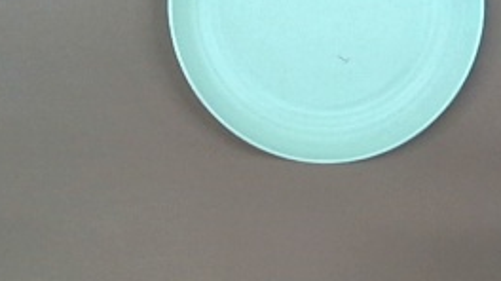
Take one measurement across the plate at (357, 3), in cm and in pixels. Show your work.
Real span ≈ 22.6 cm
Endpoints: (169, 3), (482, 3)
Span in the image = 482 − 169 = 313 px
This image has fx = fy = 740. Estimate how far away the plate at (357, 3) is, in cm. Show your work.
Depth = focal length × real span / span in the image = 740 × 22.6 / 313 = 53.4 cm
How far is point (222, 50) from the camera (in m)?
0.544
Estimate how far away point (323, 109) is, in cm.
55.6
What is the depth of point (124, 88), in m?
0.557
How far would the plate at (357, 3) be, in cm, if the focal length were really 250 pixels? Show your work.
Depth = focal length × real span / span in the image = 250 × 22.6 / 313 = 18.1 cm
